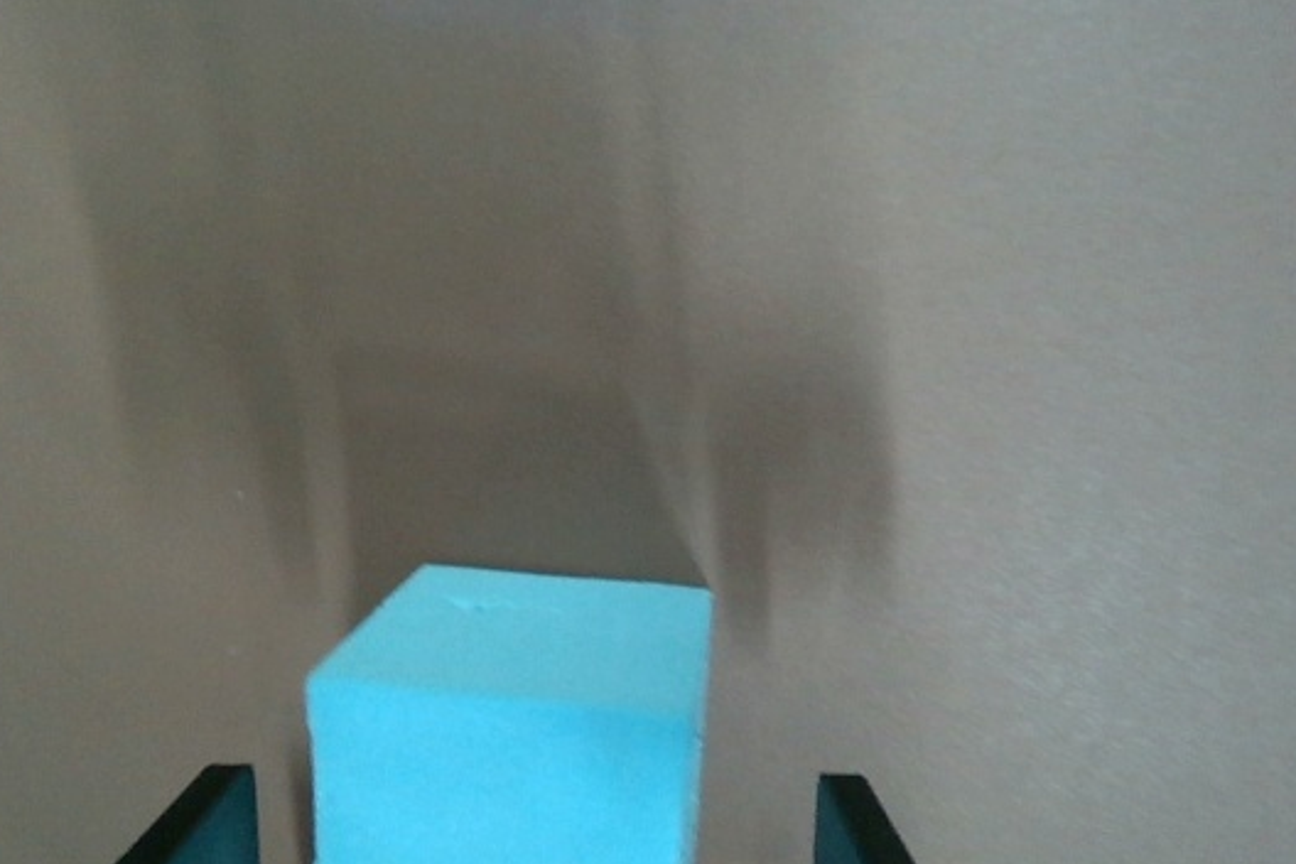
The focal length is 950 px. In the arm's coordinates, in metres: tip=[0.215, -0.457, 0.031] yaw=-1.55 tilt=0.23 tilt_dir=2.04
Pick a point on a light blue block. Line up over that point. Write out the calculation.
Light blue block: pixel (506, 833)
Spot straight below the gripper: (539, 821)
Error right in the image ≈ 0.001 m
Error up in the image ≈ 0.012 m
Image right, in the arm's axes = (cos(yaw), sin(yaw)) = (cos(-1.55), sin(-1.55)) = (0.021, -1.000)
Image up, in the arm's axes = (-sin(yaw), cos(yaw)) = (1.000, 0.021)
Move = error right * image right + error up * image up = 0.001 * (0.021, -1.000) + 0.012 * (1.000, 0.021) = (0.012, -0.001) m
New position = tip + move = (0.215, -0.457) + (0.012, -0.001) = (0.227, -0.458) m
Length of the move = sqrt(0.012^2 + (-0.001)^2) = 0.012 m
Already lined up (within 0.02 m)? 0.012 < 0.02, so yes
